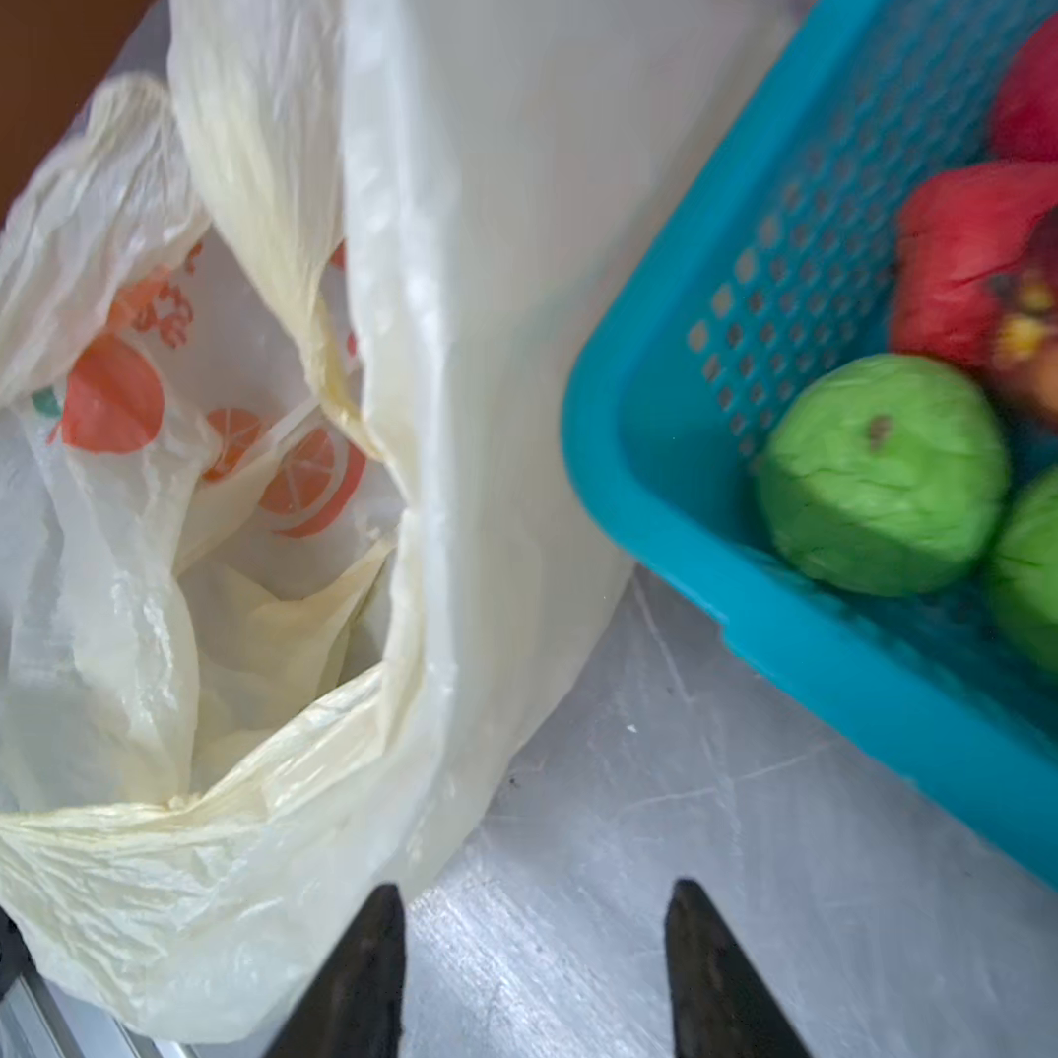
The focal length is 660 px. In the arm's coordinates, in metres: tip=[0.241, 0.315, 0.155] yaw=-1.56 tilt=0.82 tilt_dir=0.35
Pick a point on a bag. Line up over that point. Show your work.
Bag: pixel (99, 601)
Spot straight below the gripper: (684, 831)
Gap right in the image ≈ -0.186 m
Gap up in the image ≈ 0.069 m
Image right, in the arm's axes = (cos(yaw), sin(yaw)) = (cos(-1.56), sin(-1.56)) = (0.011, -1.000)
Image up, in the arm's axes = (-sin(yaw), cos(yaw)) = (1.000, 0.011)
Move = gap right × image right + gap up × image up = -0.186 × (0.011, -1.000) + 0.069 × (1.000, 0.011) = (0.067, 0.187) m
Goal = tip + move = (0.241, 0.315) + (0.067, 0.187) = (0.308, 0.502) m
Distance to move = √(0.067² + 0.187²) = 0.199 m
Already lined up (within 0.02 m)? 0.199 ≥ 0.02, so no
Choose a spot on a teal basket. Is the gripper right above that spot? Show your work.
Teal basket: pixel (756, 297)
Spot straight below the gripper: (684, 831)
Gap right in the image ≈ 0.037 m
Gap up in the image ≈ 0.129 m
Image right, in the arm's axes = (cos(yaw), sin(yaw)) = (cos(-1.56), sin(-1.56)) = (0.011, -1.000)
Image up, in the arm's axes = (-sin(yaw), cos(yaw)) = (1.000, 0.011)
Move = gap right × image right + gap up × image up = 0.037 × (0.011, -1.000) + 0.129 × (1.000, 0.011) = (0.129, -0.036) m
Goal = tip + move = (0.241, 0.315) + (0.129, -0.036) = (0.370, 0.279) m
Distance to move = √(0.129² + (-0.036)²) = 0.134 m
Lined up (within 0.02 m)? 0.134 ≥ 0.02, so no
